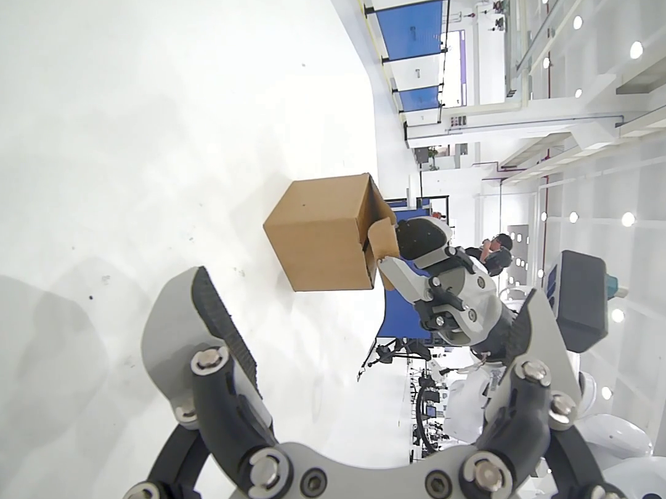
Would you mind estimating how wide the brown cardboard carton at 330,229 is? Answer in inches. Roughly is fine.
That'd be about 4 in.
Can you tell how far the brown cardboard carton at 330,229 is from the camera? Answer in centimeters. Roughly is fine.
I'd estimate 23 cm.
